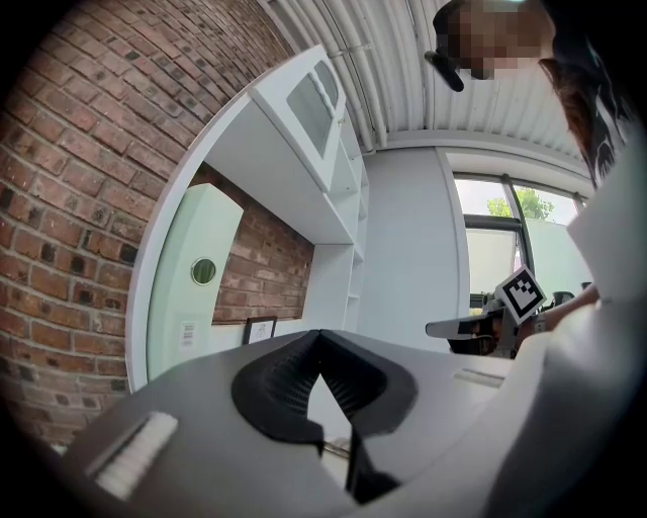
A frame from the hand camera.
1. What's the distance between pixel (216, 290) and pixel (205, 168) (millimeters)? Answer in JSON.
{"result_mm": 449}
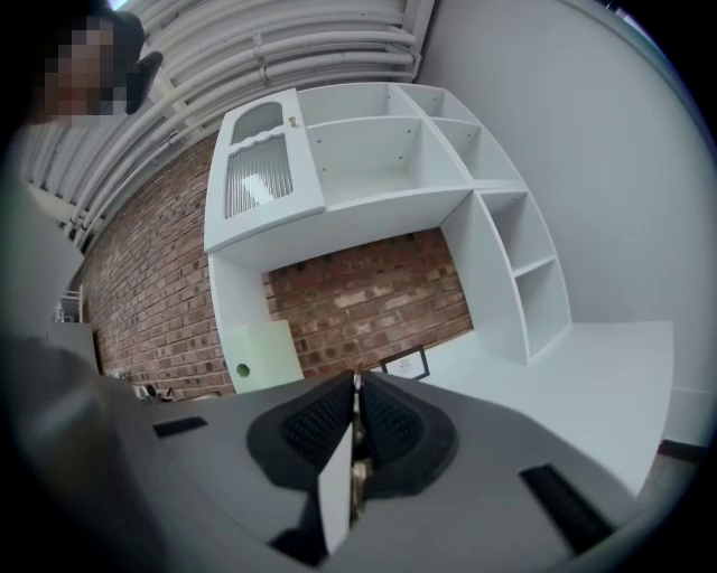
2. What's the distance between pixel (425, 186) and pixel (272, 273) (millimeters)? Answer in JSON.
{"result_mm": 681}
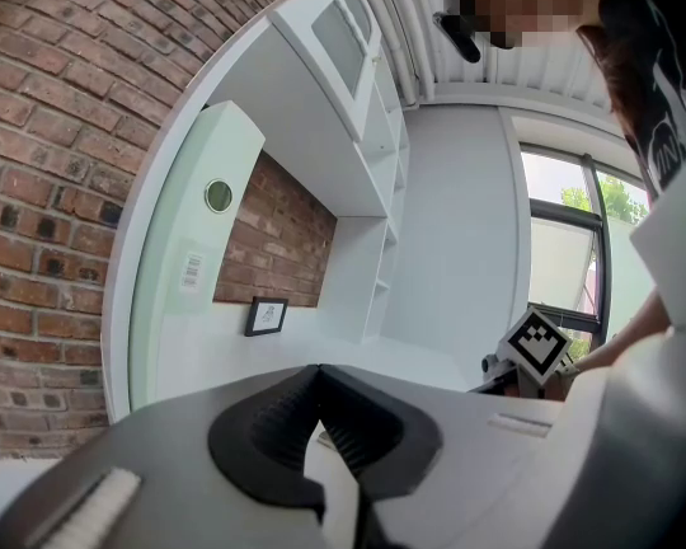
3. What's the distance between pixel (201, 385) and pixel (487, 367) (millimeters)? Answer in JSON.
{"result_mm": 382}
